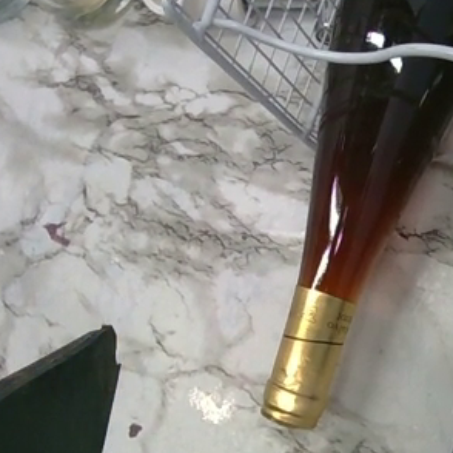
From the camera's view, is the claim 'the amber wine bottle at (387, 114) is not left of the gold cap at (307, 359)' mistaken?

no

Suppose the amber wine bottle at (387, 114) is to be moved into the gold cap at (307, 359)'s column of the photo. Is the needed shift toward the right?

no

